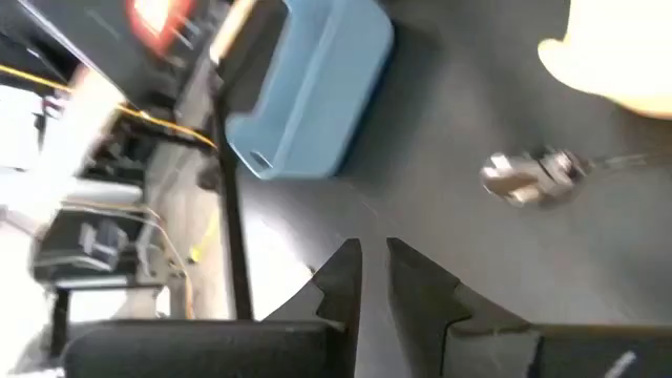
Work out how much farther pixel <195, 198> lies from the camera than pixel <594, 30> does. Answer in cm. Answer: about 296.7cm
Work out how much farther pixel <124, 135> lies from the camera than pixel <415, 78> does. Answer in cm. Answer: about 179.0cm
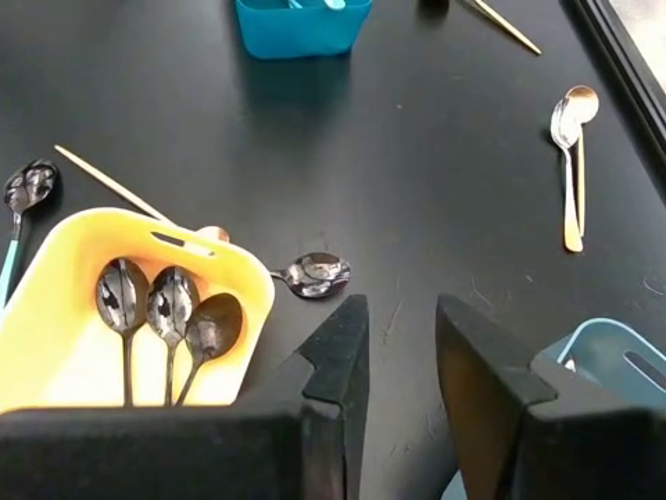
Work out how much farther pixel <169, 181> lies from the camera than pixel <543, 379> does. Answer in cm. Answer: about 33.0cm
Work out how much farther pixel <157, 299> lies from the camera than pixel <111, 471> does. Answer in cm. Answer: about 29.1cm
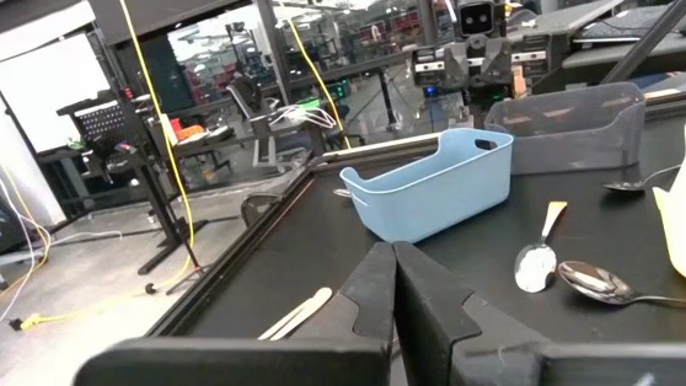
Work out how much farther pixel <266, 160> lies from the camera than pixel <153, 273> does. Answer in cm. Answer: about 49.8cm
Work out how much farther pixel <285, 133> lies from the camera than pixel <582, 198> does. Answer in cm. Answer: about 172.6cm
